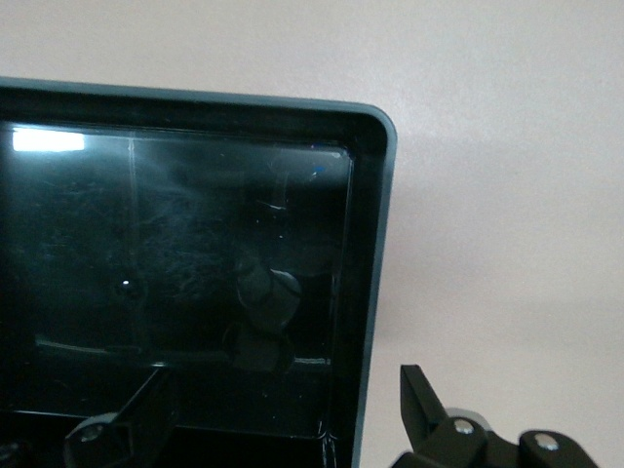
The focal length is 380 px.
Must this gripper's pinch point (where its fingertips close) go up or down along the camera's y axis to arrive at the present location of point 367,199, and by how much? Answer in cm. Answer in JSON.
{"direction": "up", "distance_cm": 7.8}

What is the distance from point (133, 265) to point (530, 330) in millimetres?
286

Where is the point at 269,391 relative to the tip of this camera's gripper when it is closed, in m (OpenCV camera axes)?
(-0.023, 0.057, 0.118)

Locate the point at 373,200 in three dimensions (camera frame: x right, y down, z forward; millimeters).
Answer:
(27, -16, 170)

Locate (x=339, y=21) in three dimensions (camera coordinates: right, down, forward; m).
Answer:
(0.016, -0.132, 0.231)

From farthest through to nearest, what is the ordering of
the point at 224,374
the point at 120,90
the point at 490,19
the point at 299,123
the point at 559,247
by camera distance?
the point at 224,374 > the point at 559,247 > the point at 490,19 > the point at 299,123 > the point at 120,90

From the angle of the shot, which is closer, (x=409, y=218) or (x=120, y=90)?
(x=120, y=90)

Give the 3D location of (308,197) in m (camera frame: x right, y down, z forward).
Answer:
(-0.004, -0.025, 0.253)

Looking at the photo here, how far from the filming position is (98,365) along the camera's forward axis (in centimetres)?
28.3

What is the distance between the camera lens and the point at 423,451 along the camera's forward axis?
0.090m

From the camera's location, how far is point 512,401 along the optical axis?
0.276 meters

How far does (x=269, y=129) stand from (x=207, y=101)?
0.223 ft

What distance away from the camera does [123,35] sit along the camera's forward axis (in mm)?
237

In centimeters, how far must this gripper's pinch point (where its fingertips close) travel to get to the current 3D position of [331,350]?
11.5

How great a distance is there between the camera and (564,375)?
0.887 feet

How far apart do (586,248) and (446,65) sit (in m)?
0.154

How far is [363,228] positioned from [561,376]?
200 mm

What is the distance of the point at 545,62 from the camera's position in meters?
0.231

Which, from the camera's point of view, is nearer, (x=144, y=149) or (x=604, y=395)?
(x=144, y=149)

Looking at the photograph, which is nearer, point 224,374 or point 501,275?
point 501,275

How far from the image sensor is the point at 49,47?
9.47 inches

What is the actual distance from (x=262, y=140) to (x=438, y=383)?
21.3cm

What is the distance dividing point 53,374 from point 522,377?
0.351 metres

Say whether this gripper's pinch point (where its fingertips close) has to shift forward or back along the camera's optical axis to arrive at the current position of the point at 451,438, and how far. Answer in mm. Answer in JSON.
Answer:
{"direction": "back", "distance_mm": 65}

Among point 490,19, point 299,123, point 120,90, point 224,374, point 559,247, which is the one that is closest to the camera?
point 120,90

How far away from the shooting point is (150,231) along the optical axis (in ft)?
0.858

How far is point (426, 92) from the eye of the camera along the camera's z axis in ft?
0.777
